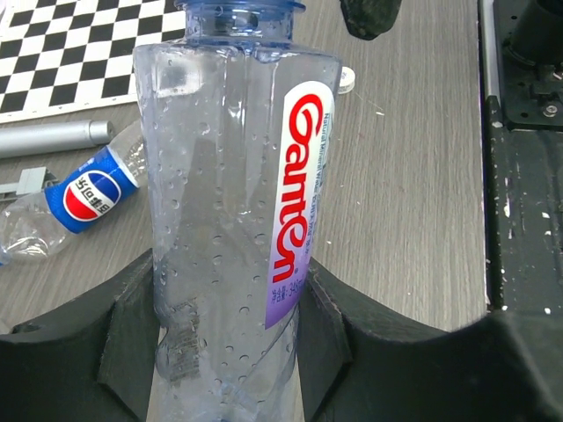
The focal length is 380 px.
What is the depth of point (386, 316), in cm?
8.2
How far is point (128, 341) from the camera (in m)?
0.097
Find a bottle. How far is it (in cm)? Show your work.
Pixel: (52, 214)
Opposite edges: (54, 185), (83, 229)
Size in the image = √((83 - 54)² + (229 - 185)²) = 53 px
Real size ≈ 4.9 cm
Distance = focal length · real size / size in the image = 380 · 4.9 / 53 = 35.1 cm
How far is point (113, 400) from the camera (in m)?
0.085
